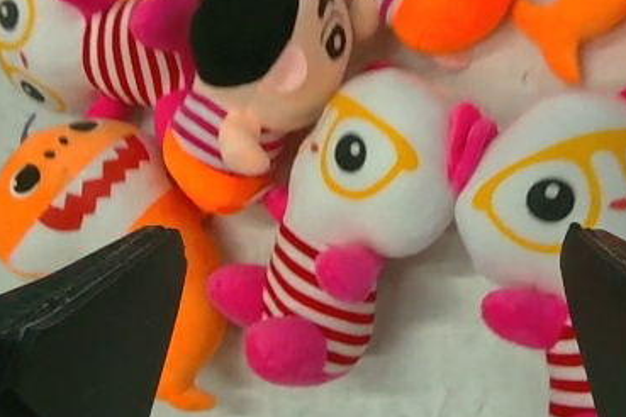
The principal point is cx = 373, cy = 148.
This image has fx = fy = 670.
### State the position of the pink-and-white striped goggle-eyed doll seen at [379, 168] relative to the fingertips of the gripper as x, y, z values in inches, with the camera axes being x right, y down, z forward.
(0.2, -0.3, 7.2)

